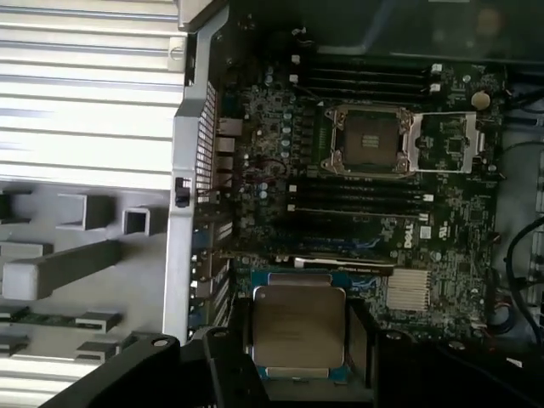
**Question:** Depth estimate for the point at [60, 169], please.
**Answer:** about 0.399 meters

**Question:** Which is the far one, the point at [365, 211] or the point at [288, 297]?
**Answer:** the point at [365, 211]

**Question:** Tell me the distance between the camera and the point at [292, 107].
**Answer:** about 0.366 meters

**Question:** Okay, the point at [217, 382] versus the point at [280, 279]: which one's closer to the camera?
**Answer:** the point at [217, 382]

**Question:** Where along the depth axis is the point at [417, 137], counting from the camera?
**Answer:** about 0.354 meters

